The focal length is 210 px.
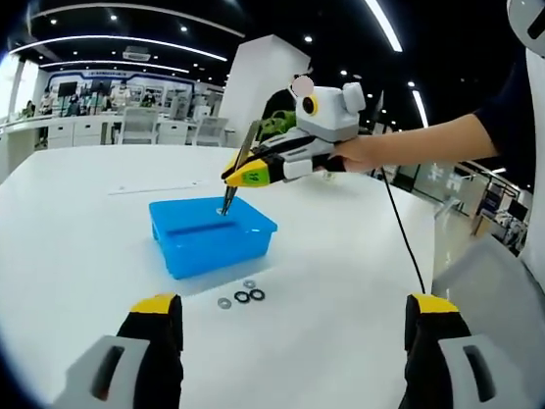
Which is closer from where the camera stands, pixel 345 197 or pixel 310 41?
pixel 345 197

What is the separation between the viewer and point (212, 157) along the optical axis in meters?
0.887

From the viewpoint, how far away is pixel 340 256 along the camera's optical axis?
1.188ft

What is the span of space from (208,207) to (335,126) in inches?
9.46

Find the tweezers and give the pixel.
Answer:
[244,151]

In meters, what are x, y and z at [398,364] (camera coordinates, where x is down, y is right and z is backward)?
(0.184, 0.137, -0.148)

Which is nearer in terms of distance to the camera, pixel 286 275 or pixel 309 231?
pixel 286 275

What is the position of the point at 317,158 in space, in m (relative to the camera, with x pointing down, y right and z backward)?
(-0.055, 0.052, -0.236)

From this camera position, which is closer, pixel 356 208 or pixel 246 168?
pixel 246 168

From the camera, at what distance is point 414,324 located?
6.7 cm

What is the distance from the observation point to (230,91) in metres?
3.319

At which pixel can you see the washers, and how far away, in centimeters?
(242, 295), 23.0 centimeters

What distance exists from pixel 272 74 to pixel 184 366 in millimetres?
3662

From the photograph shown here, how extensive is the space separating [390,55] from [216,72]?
14.652ft

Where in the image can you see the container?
(211, 234)

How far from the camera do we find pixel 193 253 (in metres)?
0.223

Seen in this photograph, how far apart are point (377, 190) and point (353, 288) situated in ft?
3.426

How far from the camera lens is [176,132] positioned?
233.1 centimetres

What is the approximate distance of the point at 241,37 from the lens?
3074 mm

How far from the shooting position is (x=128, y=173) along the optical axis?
1.585 feet
